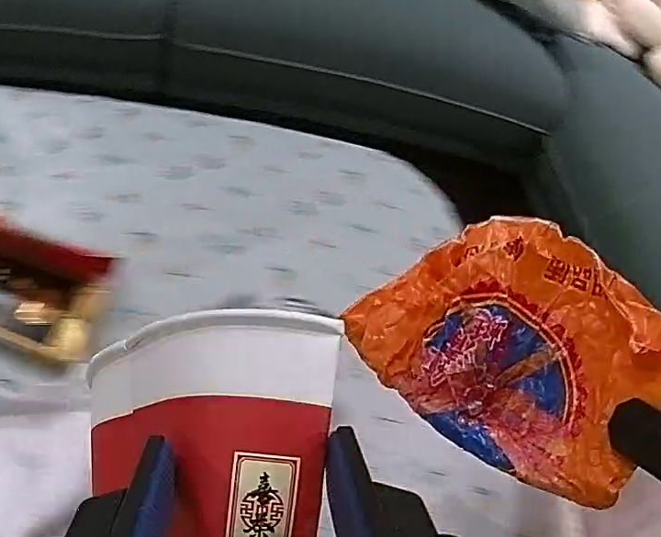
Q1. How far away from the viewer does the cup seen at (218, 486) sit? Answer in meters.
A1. 0.114 metres

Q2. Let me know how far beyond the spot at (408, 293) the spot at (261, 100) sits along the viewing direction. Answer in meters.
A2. 0.657 metres

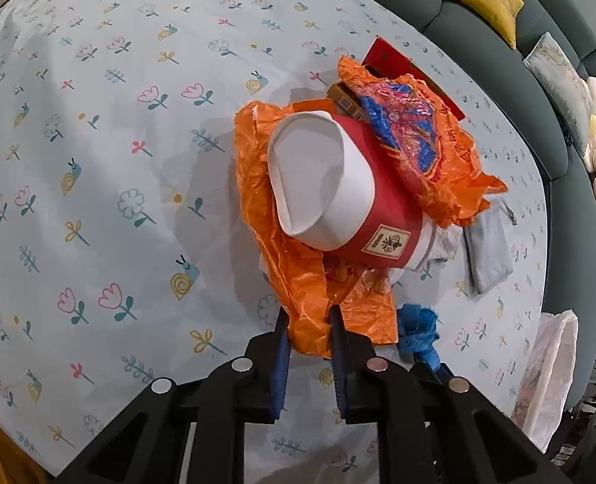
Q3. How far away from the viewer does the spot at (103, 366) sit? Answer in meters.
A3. 0.106 metres

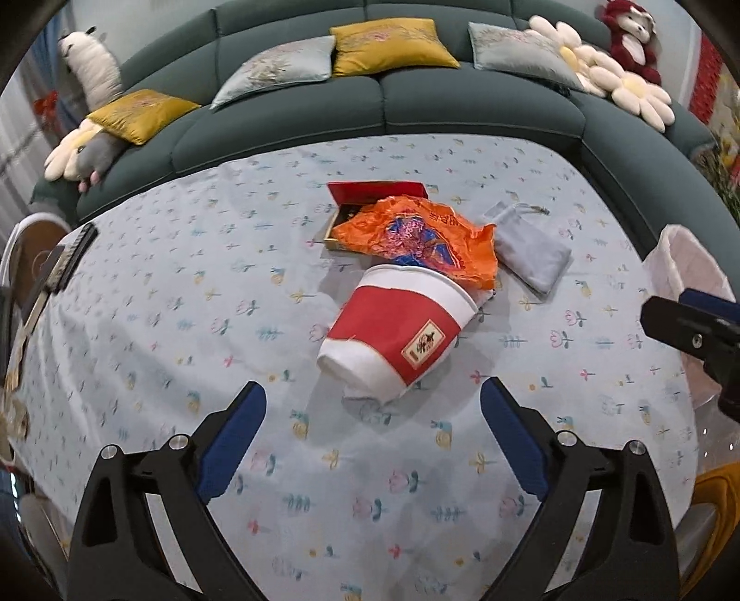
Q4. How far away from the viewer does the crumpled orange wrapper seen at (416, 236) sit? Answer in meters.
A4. 0.213 metres

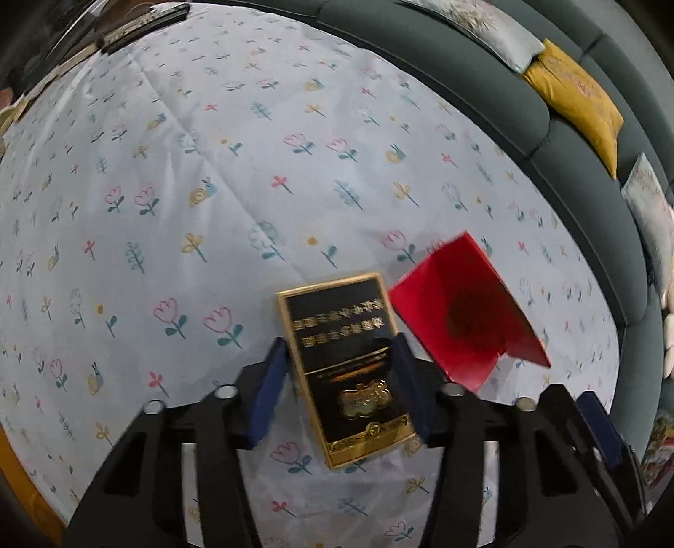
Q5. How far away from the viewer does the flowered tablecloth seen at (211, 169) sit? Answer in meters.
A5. 0.143 metres

